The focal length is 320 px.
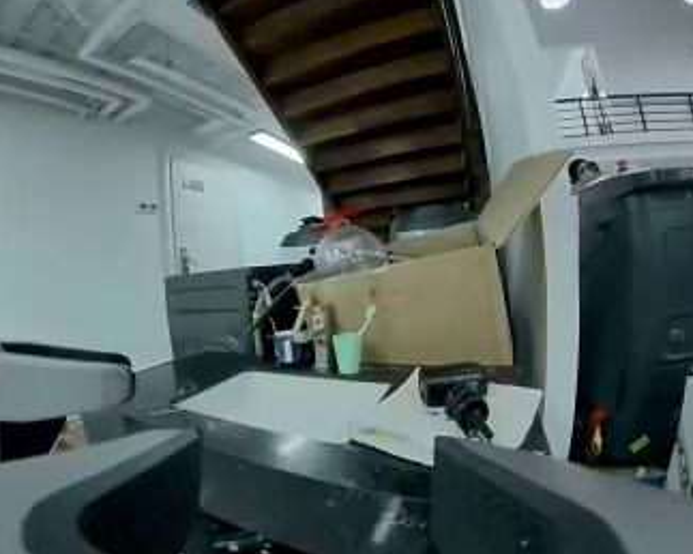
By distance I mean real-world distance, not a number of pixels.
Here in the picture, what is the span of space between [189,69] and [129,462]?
112.99 inches

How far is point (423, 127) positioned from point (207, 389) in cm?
220.8

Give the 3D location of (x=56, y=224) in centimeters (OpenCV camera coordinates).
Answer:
(-206.9, -38.8, 178.4)

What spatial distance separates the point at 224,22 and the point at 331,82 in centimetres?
78.0

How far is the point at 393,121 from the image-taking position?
2.103m

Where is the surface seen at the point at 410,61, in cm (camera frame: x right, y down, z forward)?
(41.8, -131.6, 177.2)

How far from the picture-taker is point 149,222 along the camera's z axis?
251.9 cm

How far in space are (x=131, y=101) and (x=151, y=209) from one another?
93.9 centimetres

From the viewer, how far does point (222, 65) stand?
77.71 inches

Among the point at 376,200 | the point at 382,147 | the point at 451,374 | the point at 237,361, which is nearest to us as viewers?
the point at 451,374

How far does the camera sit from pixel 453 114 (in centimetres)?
203.7

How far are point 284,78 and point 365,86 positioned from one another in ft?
1.728

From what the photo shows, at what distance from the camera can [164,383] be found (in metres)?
0.754

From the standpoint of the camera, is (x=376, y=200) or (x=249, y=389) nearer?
(x=249, y=389)

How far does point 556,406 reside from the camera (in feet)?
2.814

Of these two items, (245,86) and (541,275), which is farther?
(245,86)

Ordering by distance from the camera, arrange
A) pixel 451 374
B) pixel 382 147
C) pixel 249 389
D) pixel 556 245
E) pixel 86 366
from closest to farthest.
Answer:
pixel 86 366 → pixel 451 374 → pixel 249 389 → pixel 556 245 → pixel 382 147

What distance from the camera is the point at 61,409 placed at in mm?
126

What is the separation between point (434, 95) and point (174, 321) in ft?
6.731

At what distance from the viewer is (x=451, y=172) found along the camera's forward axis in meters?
2.419

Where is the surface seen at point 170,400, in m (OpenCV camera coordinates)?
(-0.393, 0.282, 0.639)

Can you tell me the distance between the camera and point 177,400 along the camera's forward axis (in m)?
0.641

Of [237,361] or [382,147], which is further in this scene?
[382,147]
